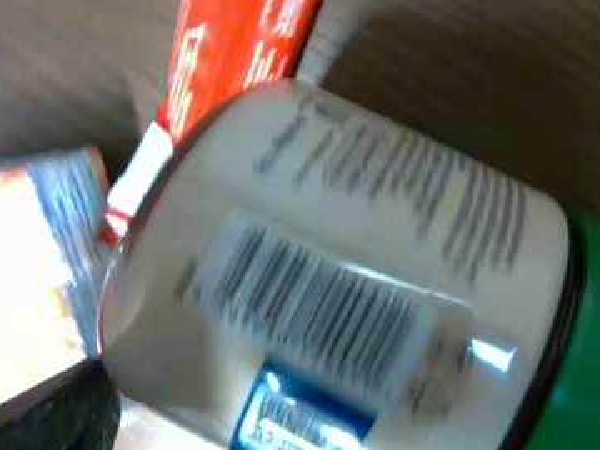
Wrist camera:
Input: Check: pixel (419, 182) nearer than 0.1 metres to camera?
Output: yes
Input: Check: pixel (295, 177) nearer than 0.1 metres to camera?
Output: yes
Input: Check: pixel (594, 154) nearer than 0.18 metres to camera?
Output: yes
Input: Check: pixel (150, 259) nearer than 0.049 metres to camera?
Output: no
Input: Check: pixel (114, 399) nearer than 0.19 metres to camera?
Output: yes
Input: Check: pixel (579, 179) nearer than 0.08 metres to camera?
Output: no
